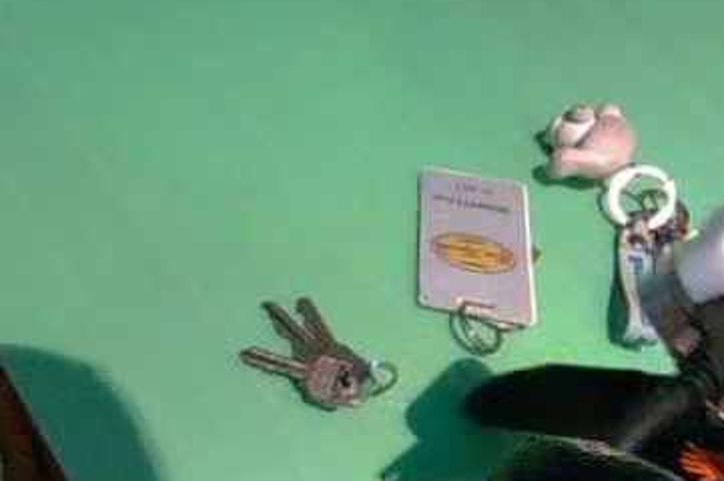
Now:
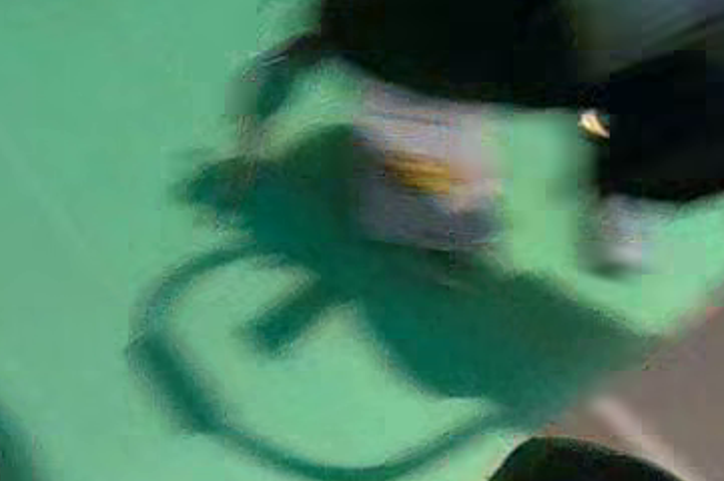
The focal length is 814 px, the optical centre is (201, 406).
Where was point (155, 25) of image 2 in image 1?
[259, 116]
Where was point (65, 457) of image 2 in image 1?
[176, 461]
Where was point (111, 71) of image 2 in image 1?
[223, 154]
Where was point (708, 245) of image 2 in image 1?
hidden
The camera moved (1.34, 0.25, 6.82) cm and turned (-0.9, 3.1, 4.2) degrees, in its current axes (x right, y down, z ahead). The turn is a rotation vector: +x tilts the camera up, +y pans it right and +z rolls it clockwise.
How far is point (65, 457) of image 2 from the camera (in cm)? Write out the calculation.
In image 1: (176, 461)
Lens distortion: small
Without the rotation = (176, 461) rotated by (0.9, -3.1, -4.2) degrees = (136, 452)
Shift in x = 136 - 65 = 71 px
Pixels from centre = 136 - 201 = -65 px
Depth = (focal length * move right - pixels from centre * move ahead) / shift = (814 * 1.34 - (-65) * 6.82) / 71 = (1090.76 - (-443.3)) / 71 = 1534.06 / 71 = 21.6 cm
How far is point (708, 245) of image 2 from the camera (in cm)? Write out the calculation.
In image 1: hidden, so can't triangulate
Estimated depth ~ 30.2 cm
